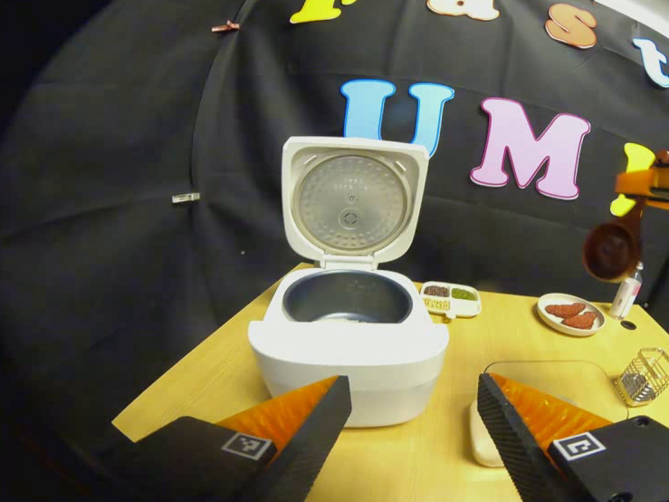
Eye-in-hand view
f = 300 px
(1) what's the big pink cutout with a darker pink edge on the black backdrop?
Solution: a letter M
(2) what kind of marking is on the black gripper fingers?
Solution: Each finger has a square black-and-white fiducial-style tag on it.
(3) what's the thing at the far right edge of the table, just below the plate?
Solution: It's a small metal wire basket.
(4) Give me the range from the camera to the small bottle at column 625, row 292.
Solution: approximately 47.3 centimeters
